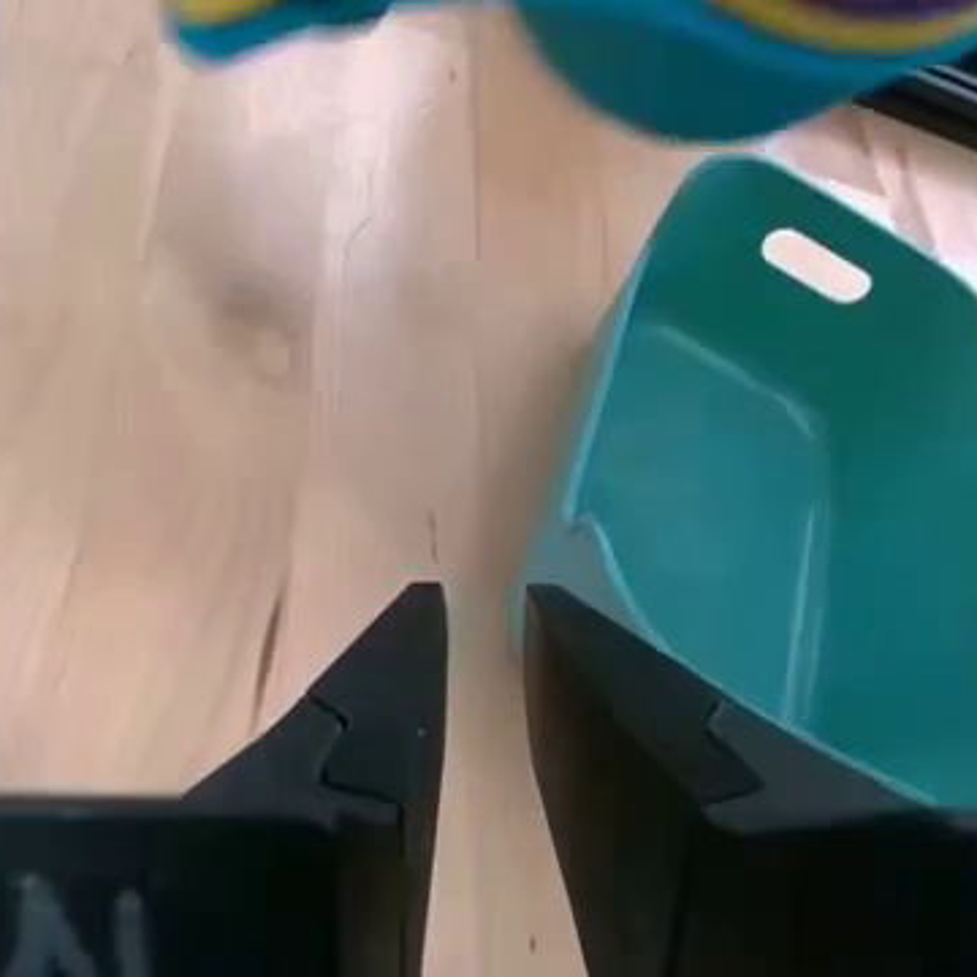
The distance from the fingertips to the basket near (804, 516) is 185 mm.
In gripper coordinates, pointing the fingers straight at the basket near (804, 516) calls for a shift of 111 mm to the right and 43 mm down.
